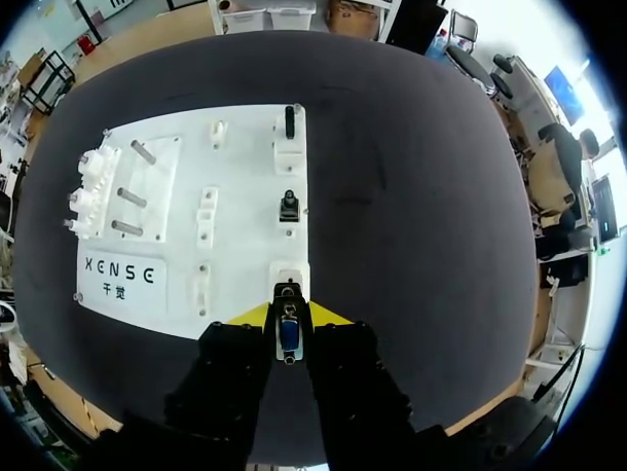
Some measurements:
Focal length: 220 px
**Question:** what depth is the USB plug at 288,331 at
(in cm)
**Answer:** 10.1 centimeters or so.

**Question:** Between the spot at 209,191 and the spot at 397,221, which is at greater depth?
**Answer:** The spot at 397,221 is the more distant one.

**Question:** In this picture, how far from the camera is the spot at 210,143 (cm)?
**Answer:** I'd say 19.8 centimeters.

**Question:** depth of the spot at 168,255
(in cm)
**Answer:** Maybe 17.5 centimeters.

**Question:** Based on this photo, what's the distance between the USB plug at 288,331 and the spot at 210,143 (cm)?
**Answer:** Around 20.1 centimeters, point to point.

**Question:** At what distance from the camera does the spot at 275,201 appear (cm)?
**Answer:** 19.8 centimeters, roughly.

